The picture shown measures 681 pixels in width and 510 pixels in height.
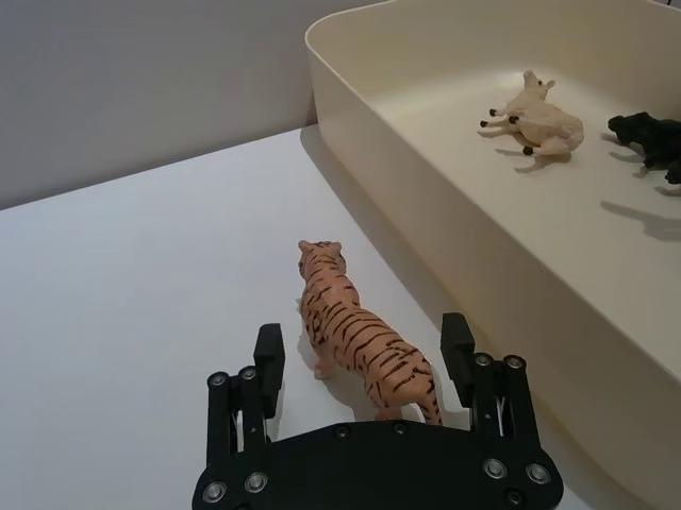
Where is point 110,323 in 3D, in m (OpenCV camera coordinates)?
(-0.121, 0.039, 0.218)

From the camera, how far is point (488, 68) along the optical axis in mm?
380

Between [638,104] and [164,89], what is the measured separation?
35.2cm

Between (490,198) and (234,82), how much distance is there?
19.7cm

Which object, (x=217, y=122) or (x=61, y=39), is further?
(x=217, y=122)

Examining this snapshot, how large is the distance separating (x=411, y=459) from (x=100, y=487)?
134mm

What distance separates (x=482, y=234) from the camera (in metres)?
0.163

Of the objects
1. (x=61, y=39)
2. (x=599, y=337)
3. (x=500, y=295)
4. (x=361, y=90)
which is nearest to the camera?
(x=599, y=337)

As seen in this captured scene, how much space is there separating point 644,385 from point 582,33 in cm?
33.2

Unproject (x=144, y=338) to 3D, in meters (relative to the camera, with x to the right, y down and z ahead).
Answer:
(-0.101, 0.046, 0.212)

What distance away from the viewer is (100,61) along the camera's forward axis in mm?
255

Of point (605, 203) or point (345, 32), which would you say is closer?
point (605, 203)

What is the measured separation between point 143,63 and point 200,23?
0.045 meters

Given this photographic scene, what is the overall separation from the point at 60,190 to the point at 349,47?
0.233 meters

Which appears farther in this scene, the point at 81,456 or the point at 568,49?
the point at 568,49

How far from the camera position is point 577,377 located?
5.76 inches

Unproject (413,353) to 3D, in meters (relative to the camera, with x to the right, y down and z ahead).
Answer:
(0.027, 0.040, 0.159)

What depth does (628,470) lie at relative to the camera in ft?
0.474

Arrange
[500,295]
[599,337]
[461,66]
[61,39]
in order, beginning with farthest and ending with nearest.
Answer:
[461,66]
[61,39]
[500,295]
[599,337]

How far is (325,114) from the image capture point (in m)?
0.286

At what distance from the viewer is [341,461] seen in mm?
111

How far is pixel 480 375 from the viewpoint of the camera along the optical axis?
5.89 inches

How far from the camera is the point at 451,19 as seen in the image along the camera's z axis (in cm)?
33.9
